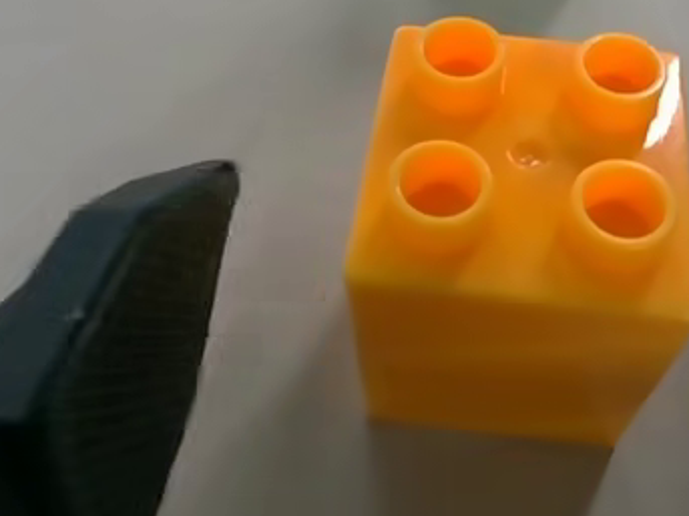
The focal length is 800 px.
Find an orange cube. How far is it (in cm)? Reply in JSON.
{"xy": [527, 282], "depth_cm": 7.2}
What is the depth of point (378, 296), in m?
0.074
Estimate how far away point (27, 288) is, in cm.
6.5
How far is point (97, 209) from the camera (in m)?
0.075
